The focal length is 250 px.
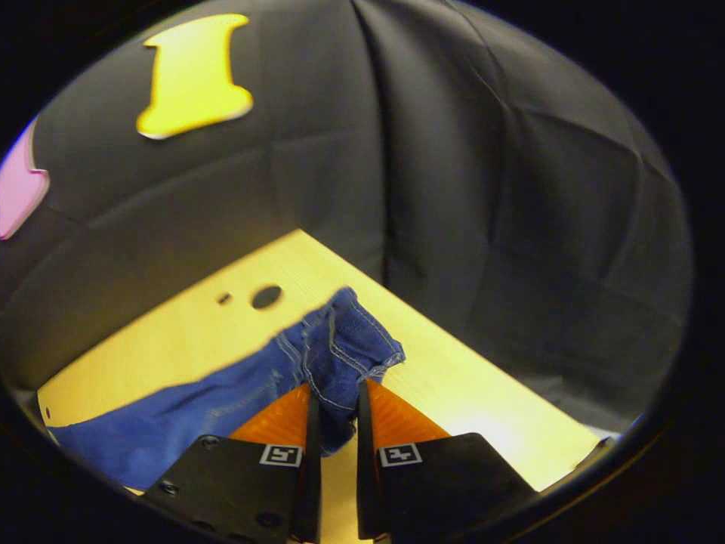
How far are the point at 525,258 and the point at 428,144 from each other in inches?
14.62

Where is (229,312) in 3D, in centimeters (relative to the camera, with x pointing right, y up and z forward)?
(-20.6, -7.2, 33.3)

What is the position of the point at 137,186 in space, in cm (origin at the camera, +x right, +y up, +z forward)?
(-31.7, 14.8, 21.1)

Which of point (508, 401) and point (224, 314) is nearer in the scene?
point (508, 401)

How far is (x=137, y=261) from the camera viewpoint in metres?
0.272

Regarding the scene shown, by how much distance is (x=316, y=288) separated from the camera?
363 millimetres

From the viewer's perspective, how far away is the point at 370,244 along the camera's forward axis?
2.252 ft

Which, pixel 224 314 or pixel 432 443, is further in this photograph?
pixel 224 314

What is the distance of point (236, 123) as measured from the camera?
26.6 centimetres

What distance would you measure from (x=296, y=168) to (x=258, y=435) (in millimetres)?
448

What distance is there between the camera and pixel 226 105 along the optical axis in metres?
0.228

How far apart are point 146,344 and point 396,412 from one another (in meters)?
0.430

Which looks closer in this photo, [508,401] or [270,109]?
[508,401]

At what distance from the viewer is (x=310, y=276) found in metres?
0.385

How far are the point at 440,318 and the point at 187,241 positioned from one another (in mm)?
766

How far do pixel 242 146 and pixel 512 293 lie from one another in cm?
71.7

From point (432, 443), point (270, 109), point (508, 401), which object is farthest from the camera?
point (270, 109)

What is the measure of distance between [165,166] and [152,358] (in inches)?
13.52

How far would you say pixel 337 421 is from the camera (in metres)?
0.110

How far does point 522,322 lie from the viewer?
1.929 feet

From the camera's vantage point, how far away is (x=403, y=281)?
2.530 ft

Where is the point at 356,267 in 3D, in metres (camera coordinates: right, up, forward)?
(-0.018, 0.016, 0.702)

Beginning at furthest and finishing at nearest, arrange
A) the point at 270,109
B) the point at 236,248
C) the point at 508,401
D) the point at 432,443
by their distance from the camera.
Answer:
the point at 236,248, the point at 270,109, the point at 508,401, the point at 432,443
